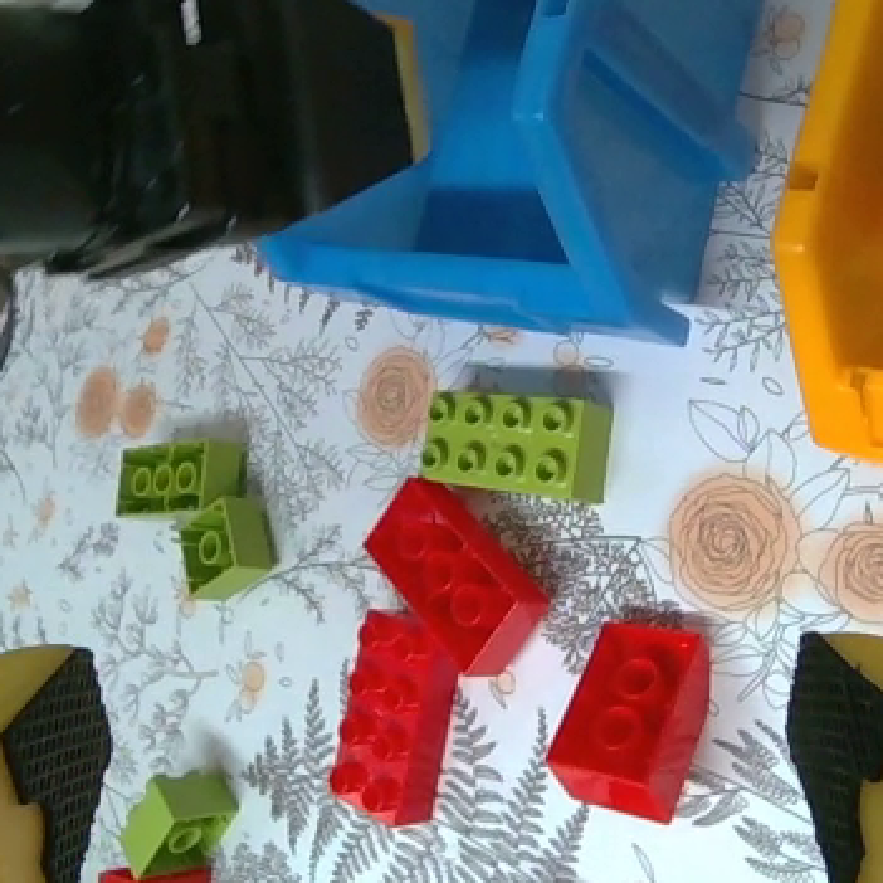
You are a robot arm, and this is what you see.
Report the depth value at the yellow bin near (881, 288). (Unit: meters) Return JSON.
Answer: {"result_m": 0.24}
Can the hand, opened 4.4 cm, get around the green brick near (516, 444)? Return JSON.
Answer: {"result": true}
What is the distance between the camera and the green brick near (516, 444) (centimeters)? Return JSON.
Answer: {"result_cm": 32}
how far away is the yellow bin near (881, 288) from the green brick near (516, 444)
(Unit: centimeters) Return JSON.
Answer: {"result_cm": 13}
